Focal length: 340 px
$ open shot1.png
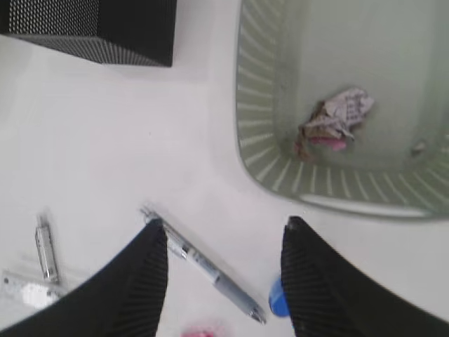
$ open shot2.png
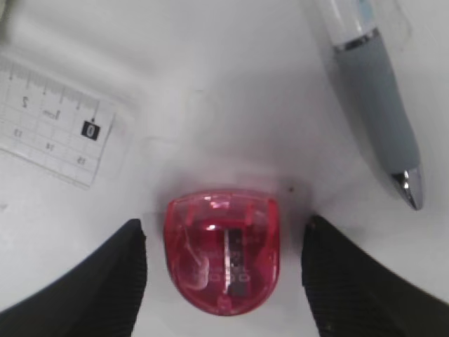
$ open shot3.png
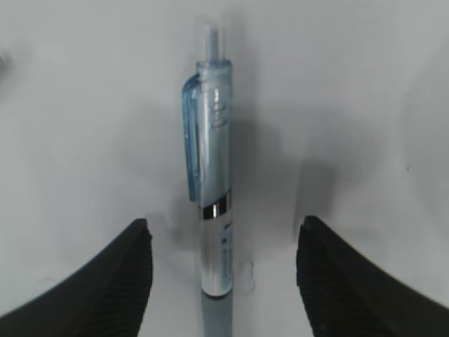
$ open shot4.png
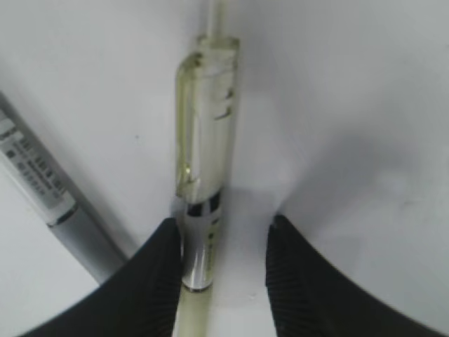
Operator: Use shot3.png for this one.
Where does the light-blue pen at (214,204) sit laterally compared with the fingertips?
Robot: It comes to 0.3 cm to the left.
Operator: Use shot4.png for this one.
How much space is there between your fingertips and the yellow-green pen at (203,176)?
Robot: 3.2 cm away.
